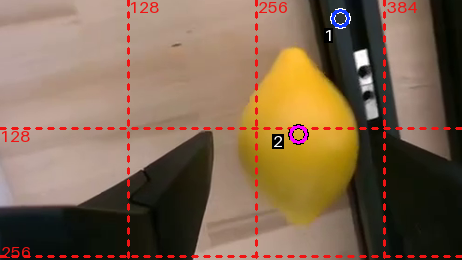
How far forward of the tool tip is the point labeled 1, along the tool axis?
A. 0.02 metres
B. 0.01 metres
A
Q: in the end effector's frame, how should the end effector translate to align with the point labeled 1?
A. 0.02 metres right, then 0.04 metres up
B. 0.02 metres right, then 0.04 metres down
A
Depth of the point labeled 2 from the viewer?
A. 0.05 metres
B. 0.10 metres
B
